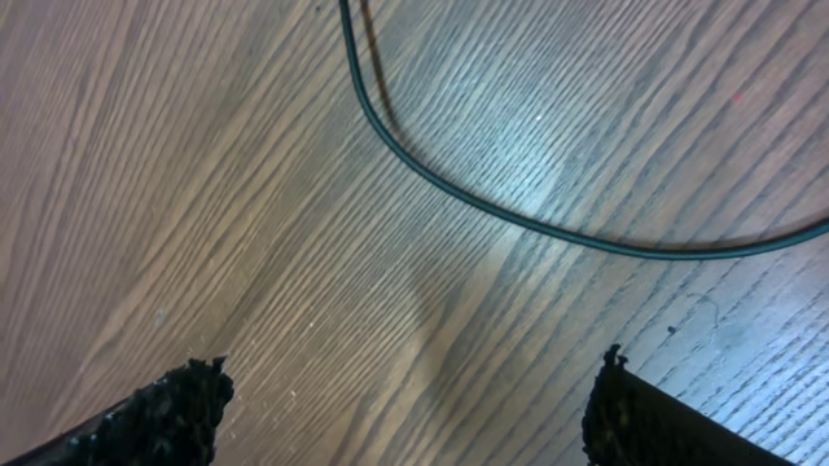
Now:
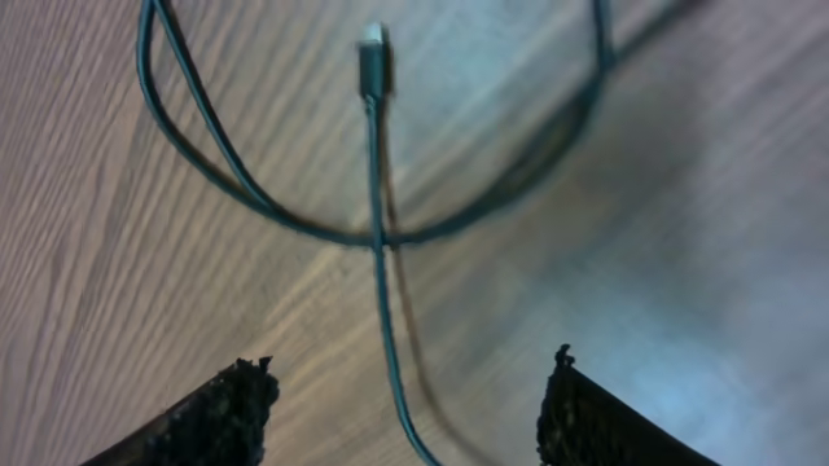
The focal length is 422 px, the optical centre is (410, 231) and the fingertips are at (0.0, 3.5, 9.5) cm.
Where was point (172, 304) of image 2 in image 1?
[173, 93]
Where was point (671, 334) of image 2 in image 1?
out of view
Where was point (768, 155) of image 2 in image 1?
out of view
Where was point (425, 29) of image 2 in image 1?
out of view
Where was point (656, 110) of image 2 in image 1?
out of view
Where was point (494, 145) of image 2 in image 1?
out of view
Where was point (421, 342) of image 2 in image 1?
[382, 55]
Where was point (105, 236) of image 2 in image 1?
[124, 45]
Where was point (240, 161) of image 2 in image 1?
out of view
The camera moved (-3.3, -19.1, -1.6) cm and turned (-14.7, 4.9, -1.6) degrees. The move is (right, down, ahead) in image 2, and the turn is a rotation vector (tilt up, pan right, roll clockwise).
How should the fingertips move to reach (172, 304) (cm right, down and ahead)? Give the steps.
Match in image 1: (173, 93)
Lens distortion: small
Corrected for the turn = (173, 93) rotated by (14.7, -4.9, 1.6) degrees = (92, -63)
Parallax in y = -63 − 304 = -367 px
Pixels from centre = -63 − 231 = -294 px
Depth = (focal length × move down − pixels from centre × move ahead) ÷ parallax = (422 × (-19.1) − (-294) × (-1.6)) ÷ (-367) = (-8060.2 − 470.4) ÷ (-367) = -8530.6 ÷ (-367) = 23.2 cm
Right of the camera = (x − centre x) × depth ÷ focal length = (172 − 410) × 23.2 ÷ 422 = -13.1 cm
Down from the camera = (y − centre y) × depth ÷ focal length = (304 − 231) × 23.2 ÷ 422 = 4.0 cm
Offset = (right, down, depth) − fingertips = (-13.1, 4.0, 23.2) − (0.0, 3.5, 9.5) = (-13.1, 0.5, 13.7) cm
If I closed now, would that point be between the fingertips? no
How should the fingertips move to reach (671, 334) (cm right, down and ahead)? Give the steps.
Match in image 1: out of view, so can't triangulate
Depth ≈ 16.7 cm
Right of the camera ≈ 10.5 cm
Down from the camera ≈ 4.1 cm
Offset = (right, down, depth) − fingertips = (10.5, 4.1, 16.7) − (0.0, 3.5, 9.5) = (10.5, 0.6, 7.2) cm
If I closed now, would that point be between the fingertips? no
